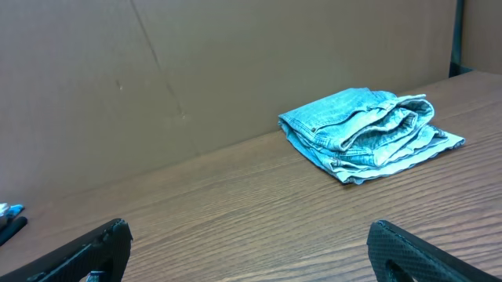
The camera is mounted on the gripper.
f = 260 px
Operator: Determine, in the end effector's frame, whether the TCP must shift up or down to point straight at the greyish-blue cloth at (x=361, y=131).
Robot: down
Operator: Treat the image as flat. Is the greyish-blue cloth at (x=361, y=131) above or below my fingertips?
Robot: above
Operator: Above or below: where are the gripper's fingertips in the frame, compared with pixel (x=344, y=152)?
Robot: below
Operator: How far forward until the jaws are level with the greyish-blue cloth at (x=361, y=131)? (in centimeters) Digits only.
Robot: 30.3
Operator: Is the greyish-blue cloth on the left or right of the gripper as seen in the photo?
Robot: right
